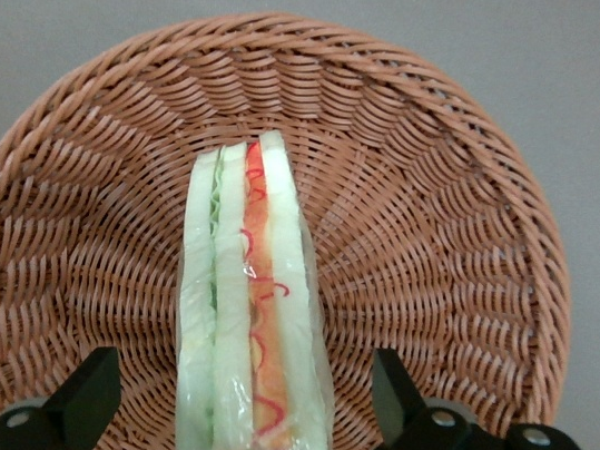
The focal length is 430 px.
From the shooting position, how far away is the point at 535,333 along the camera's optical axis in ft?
0.688

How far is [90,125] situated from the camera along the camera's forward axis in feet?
0.650

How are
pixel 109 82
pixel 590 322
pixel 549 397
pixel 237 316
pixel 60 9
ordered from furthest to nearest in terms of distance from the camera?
1. pixel 590 322
2. pixel 60 9
3. pixel 549 397
4. pixel 109 82
5. pixel 237 316

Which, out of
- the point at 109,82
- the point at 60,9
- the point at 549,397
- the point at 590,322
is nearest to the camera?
the point at 109,82

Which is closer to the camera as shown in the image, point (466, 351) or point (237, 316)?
point (237, 316)

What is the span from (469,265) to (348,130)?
96 mm

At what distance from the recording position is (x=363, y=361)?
9.79 inches

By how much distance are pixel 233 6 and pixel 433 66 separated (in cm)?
11.8

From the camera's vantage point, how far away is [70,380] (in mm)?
122

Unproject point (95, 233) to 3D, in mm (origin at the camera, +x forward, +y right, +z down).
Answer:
(235, -114, 5)

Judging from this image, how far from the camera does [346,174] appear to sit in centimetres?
23.4

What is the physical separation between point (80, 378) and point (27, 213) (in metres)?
0.119

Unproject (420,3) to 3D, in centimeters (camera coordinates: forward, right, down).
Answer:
(23.9, 6.6, -12.3)

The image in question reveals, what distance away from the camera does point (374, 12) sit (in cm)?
23.8

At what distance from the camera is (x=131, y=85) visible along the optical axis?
0.629 feet

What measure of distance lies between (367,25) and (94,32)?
0.153m

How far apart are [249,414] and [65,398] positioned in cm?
5.3

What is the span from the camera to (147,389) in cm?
24.6

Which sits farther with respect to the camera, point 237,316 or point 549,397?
point 549,397

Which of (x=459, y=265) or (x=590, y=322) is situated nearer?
(x=459, y=265)

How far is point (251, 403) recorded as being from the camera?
13.6 cm

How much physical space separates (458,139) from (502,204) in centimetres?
3.7

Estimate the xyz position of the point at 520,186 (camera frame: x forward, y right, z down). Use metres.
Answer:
(0.197, 0.099, -0.017)
